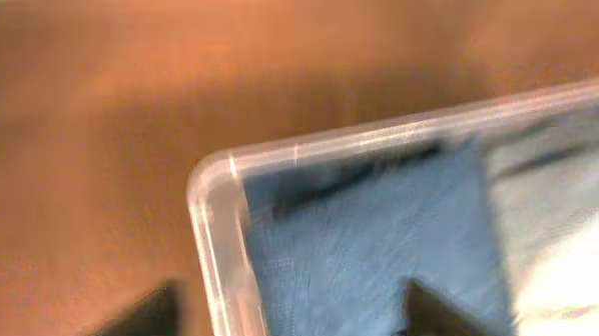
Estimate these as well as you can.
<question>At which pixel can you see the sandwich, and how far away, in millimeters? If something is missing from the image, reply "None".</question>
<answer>None</answer>
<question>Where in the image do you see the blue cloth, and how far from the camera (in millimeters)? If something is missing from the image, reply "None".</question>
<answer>(375,260), 220 mm</answer>
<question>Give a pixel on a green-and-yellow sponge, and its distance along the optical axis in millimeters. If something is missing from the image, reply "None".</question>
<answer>None</answer>
